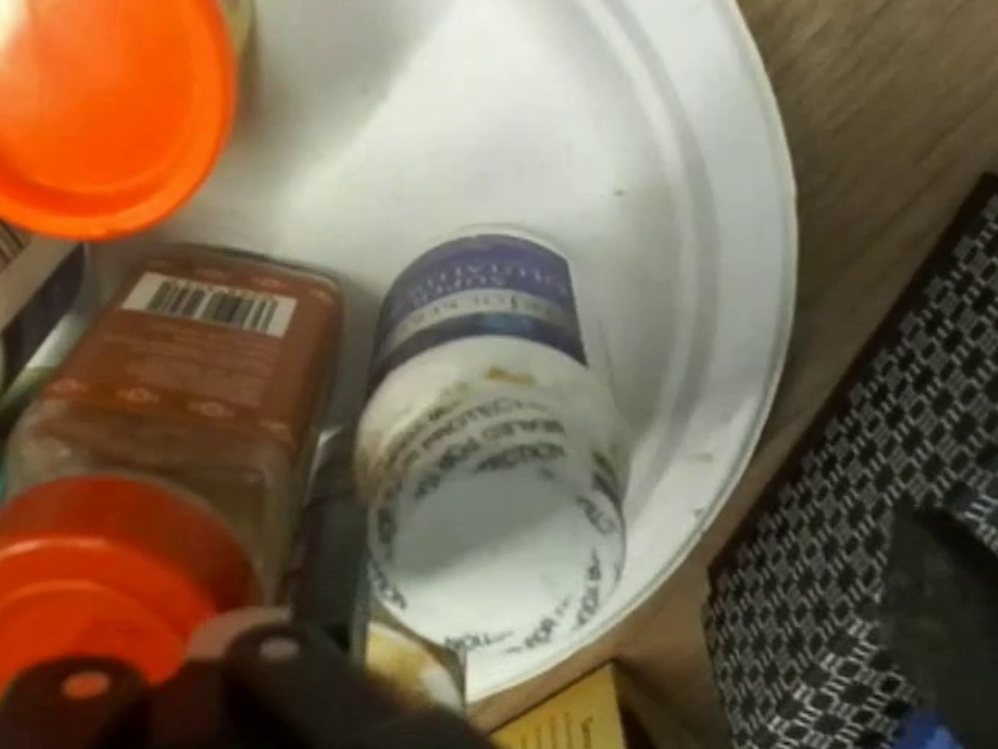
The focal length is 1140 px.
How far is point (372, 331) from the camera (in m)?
0.247
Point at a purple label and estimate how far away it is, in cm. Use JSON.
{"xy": [482, 296], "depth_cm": 19.9}
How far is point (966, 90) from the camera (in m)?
0.216
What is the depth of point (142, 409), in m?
0.175
